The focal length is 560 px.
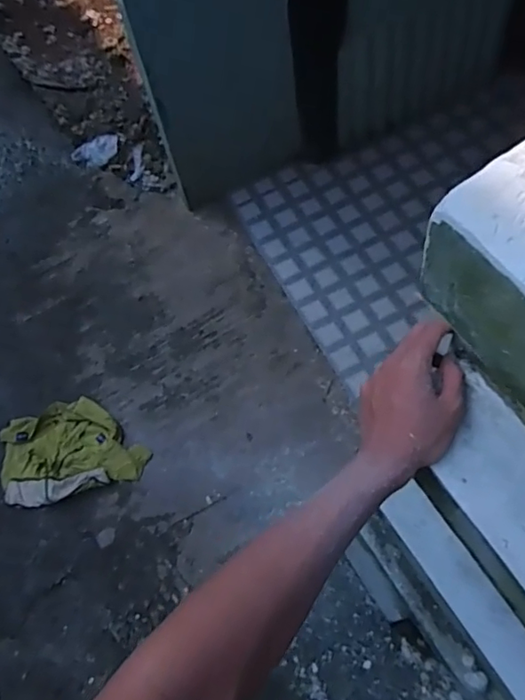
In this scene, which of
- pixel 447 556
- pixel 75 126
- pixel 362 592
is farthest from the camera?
pixel 75 126

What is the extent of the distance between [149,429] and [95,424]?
18.2 centimetres

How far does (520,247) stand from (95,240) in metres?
2.079

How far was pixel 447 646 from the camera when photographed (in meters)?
0.888

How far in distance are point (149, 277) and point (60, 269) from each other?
35.7cm

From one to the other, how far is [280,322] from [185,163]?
69.1 centimetres

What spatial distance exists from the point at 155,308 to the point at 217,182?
0.552m

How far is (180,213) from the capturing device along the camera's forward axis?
2204 mm

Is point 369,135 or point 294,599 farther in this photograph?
point 369,135

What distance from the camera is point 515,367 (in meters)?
0.277

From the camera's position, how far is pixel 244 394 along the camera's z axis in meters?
1.767

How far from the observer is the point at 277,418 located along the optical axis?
5.639 ft

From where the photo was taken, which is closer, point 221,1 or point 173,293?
point 221,1

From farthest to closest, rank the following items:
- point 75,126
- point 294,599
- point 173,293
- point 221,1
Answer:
point 75,126 → point 173,293 → point 221,1 → point 294,599

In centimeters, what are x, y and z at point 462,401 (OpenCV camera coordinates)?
(17.1, 4.5, 48.3)

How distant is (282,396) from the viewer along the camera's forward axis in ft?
5.744

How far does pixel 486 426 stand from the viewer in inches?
19.39

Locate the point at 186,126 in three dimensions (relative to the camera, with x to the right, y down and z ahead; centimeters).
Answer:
(-25.9, -75.9, 194.9)

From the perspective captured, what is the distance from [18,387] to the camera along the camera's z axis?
71.55 inches

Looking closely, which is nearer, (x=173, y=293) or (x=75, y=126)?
(x=173, y=293)

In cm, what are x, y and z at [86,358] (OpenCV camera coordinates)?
(-60.1, 2.9, 188.8)

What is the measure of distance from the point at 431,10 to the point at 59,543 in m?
1.930

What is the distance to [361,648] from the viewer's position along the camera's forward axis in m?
1.333
